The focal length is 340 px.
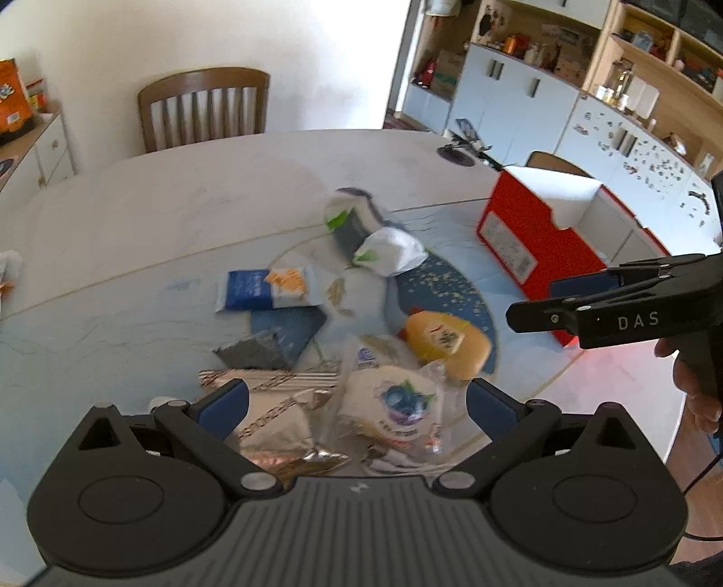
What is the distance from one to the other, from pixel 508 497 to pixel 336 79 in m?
1.41

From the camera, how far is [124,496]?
0.149 feet

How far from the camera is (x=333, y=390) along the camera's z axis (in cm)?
22.8

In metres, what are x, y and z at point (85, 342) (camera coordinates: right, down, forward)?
(-0.258, 0.039, 0.241)

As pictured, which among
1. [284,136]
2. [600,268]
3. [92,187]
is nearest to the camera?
[600,268]

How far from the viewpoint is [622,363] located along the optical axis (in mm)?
337

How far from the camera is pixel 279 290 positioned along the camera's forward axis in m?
0.30

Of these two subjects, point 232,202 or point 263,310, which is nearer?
point 263,310

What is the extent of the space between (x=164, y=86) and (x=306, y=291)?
0.99 m

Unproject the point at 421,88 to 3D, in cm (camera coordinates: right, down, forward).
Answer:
(56.6, -190.0, 255.5)

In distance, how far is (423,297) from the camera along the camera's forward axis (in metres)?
0.35

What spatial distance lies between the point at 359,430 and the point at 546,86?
2.36 m

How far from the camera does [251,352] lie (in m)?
0.25

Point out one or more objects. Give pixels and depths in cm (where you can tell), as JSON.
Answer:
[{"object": "dark small packet", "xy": [255, 352], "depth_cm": 24.6}, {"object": "yellow bun packet", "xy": [445, 340], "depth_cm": 26.0}, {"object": "blueberry packet", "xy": [398, 402], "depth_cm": 22.3}, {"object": "red box", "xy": [529, 243], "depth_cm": 36.3}, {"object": "wooden chair", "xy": [204, 108], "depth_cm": 95.0}, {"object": "phone stand", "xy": [461, 144]}]

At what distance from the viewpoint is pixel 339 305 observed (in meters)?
0.33

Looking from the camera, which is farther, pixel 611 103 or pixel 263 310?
pixel 611 103

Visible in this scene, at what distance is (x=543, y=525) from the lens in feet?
0.14

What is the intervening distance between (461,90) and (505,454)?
2859 mm
